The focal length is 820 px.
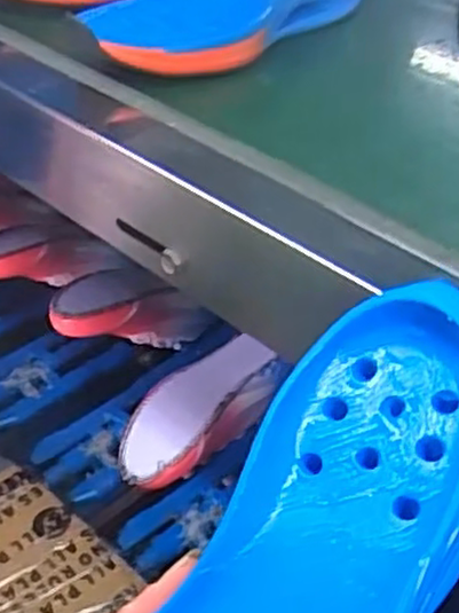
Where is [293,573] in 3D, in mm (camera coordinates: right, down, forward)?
(22, 90, 271)

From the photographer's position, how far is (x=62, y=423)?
0.871 metres

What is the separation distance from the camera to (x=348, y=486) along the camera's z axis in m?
0.282

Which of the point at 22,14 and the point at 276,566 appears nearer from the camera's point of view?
the point at 276,566

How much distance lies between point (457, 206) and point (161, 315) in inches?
19.57

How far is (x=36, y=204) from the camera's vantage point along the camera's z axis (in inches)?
41.25

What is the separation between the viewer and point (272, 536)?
280 millimetres

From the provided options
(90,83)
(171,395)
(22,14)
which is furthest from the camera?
(171,395)

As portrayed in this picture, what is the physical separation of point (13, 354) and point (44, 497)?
0.235 meters

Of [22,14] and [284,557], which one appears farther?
[22,14]

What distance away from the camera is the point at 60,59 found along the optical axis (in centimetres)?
57.4

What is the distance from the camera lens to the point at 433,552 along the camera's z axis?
0.872 feet

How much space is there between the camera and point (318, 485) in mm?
285

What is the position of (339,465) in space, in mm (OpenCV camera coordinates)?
(39, 57, 287)

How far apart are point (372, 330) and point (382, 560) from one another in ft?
0.271

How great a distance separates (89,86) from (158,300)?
370 millimetres

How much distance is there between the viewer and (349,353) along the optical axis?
0.302m

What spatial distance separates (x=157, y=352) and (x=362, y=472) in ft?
2.132

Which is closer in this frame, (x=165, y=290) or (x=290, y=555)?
(x=290, y=555)

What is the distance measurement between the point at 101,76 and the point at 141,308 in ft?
1.162

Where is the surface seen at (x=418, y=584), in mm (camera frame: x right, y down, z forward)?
(62, 91, 262)

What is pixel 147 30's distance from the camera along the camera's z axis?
525 millimetres

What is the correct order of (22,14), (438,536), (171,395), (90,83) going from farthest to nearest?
(171,395) → (22,14) → (90,83) → (438,536)
